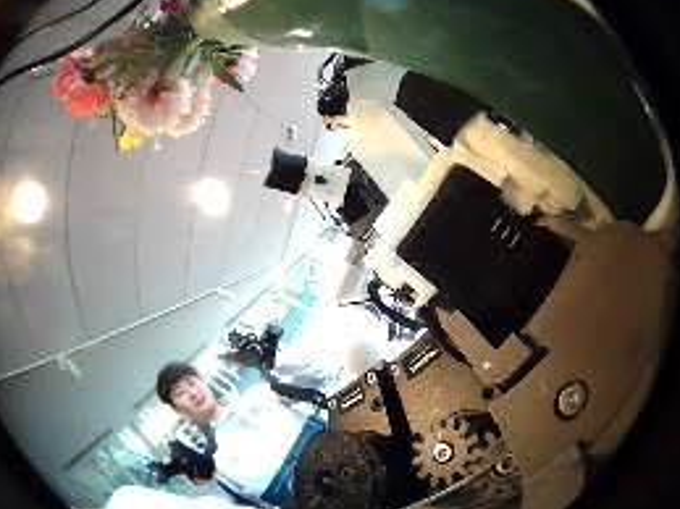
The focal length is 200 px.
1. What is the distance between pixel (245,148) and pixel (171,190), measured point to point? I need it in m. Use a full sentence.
Taking depth into account, pixel (245,148) and pixel (171,190) are 1.00 m apart.
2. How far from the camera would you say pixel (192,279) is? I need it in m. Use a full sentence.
From where the picture was taken, pixel (192,279) is about 1.89 m away.
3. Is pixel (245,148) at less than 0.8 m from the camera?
No
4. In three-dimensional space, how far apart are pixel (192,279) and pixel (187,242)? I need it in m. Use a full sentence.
The distance separating pixel (192,279) and pixel (187,242) is roughly 0.49 m.
